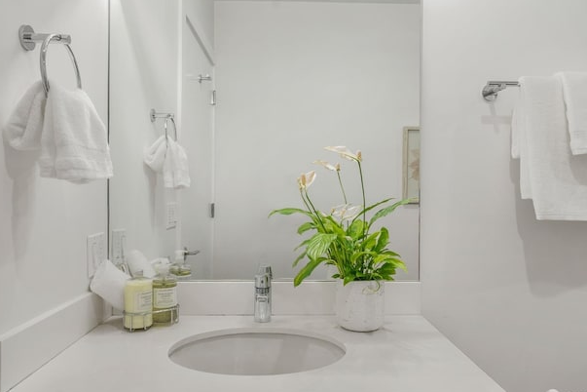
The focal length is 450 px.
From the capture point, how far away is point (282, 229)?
1391 mm

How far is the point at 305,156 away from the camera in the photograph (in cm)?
139

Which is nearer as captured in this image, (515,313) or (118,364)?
(118,364)

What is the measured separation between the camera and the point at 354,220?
1.29 meters

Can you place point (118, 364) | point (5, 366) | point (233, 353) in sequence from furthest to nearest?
point (233, 353), point (118, 364), point (5, 366)

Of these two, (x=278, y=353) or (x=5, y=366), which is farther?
(x=278, y=353)

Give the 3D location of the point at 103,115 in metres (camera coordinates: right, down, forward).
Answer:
(-0.54, -0.23, 1.29)

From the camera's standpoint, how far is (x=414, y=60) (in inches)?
54.5

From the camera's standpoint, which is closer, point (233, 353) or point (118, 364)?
point (118, 364)

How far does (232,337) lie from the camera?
1.21m

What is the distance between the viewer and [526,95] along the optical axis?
1.28 metres

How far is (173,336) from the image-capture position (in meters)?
1.14

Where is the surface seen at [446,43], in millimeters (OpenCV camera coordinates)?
(479, -477, 1397)

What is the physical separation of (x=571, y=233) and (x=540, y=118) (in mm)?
394

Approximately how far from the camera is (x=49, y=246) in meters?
0.98

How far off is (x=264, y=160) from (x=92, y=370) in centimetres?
74

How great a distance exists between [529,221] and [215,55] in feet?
3.64

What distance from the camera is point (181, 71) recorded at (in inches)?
56.2

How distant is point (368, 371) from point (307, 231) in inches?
21.4

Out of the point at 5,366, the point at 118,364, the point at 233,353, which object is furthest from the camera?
the point at 233,353

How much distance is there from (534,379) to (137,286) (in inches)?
48.8

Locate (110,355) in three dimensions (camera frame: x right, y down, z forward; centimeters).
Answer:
(-41, 35, 100)

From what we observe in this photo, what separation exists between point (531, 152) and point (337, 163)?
56 cm
